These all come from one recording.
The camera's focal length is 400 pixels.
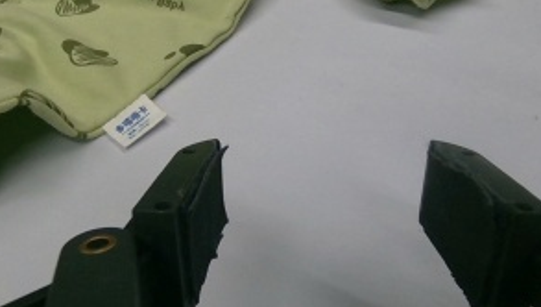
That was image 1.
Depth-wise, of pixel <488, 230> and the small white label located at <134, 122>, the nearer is pixel <488, 230>.
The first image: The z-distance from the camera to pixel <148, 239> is 7 cm.
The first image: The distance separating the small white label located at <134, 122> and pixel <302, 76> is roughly 9 cm.
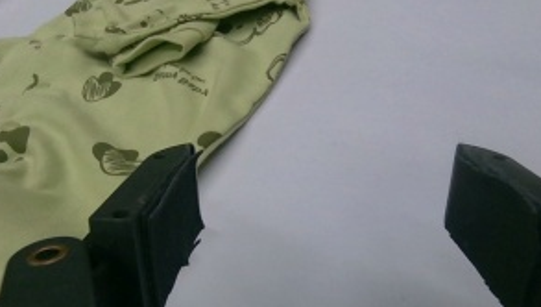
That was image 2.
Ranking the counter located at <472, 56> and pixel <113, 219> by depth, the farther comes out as the counter located at <472, 56>.
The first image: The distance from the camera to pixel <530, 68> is 19 cm.
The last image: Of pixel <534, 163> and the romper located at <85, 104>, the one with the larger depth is the romper located at <85, 104>.
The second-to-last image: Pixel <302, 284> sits 13 cm from the camera.
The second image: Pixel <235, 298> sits 16 cm from the camera.
